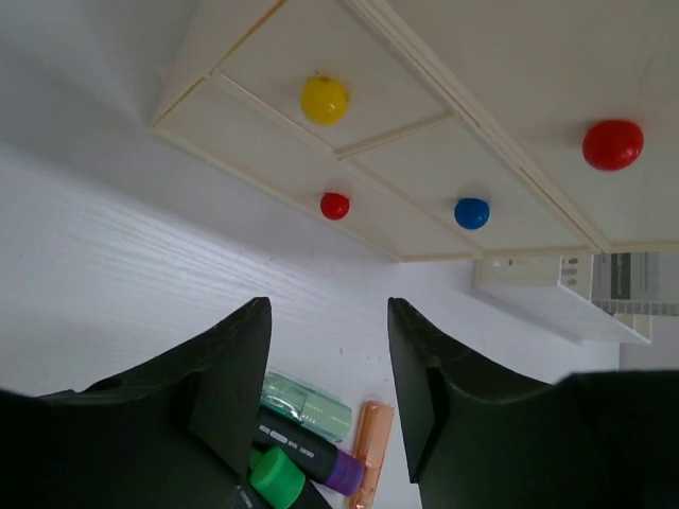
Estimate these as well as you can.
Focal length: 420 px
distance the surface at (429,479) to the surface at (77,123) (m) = 0.23
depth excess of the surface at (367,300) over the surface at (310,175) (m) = 0.10
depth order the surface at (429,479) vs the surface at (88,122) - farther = surface at (88,122)
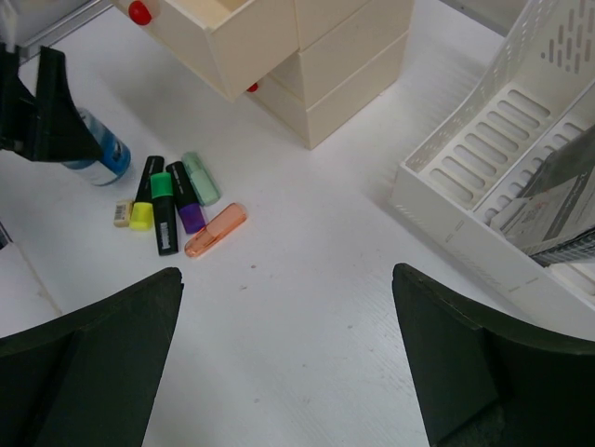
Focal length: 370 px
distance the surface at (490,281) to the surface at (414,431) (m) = 0.17
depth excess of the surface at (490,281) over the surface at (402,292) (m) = 0.25
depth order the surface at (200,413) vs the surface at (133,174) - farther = surface at (133,174)
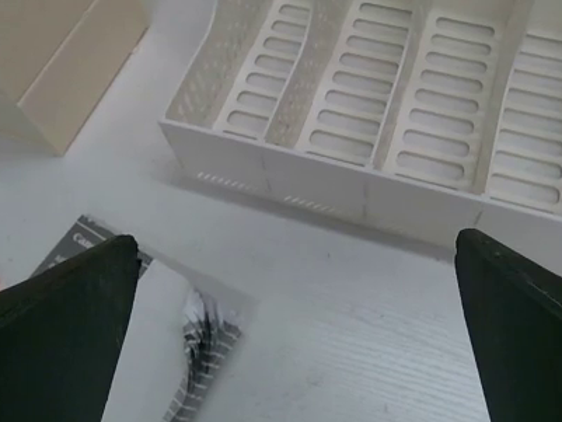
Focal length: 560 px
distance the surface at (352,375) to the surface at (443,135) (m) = 0.22
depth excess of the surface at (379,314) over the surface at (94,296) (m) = 0.30
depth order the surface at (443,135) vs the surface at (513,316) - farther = surface at (443,135)
